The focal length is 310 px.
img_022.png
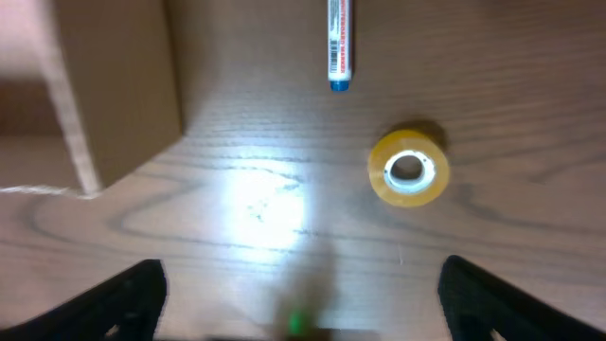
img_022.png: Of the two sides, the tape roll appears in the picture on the right.
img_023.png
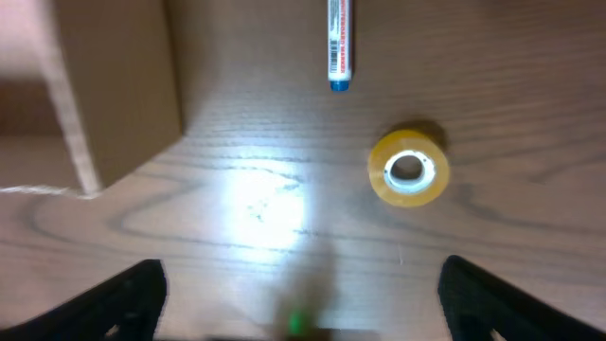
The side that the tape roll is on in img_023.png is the right.
